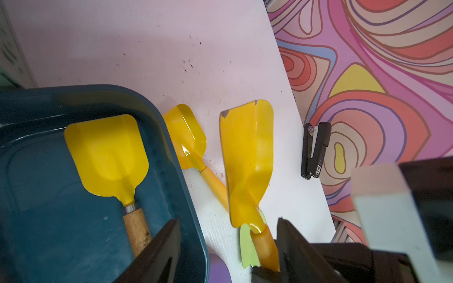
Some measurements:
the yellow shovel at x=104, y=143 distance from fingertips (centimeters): 17.0
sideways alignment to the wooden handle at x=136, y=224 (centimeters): 10.6 left
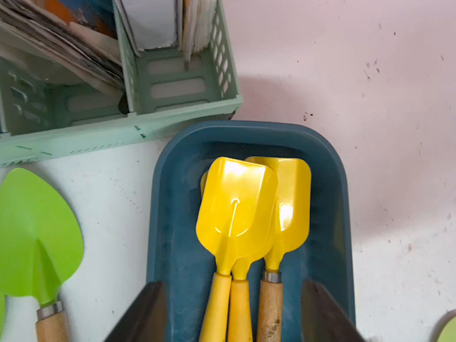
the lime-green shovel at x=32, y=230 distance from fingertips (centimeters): 23.8
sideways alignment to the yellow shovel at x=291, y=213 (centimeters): 5.8 right
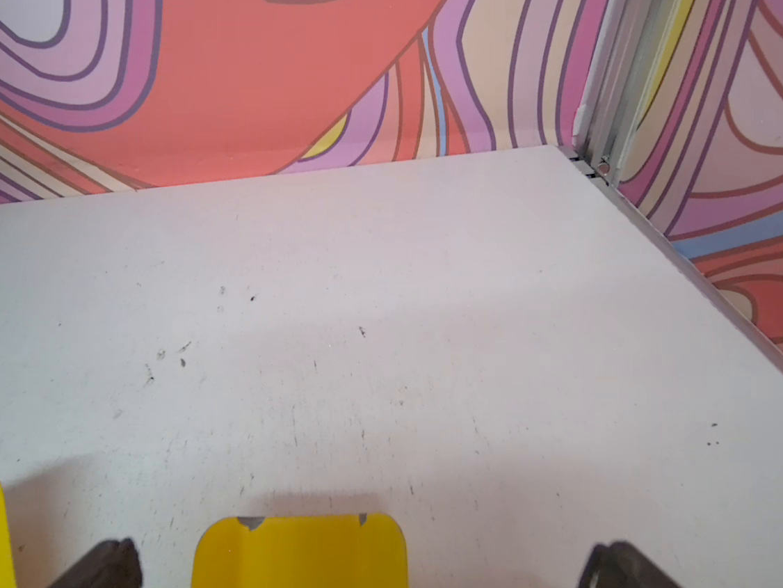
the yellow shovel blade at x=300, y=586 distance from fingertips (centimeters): 7.6
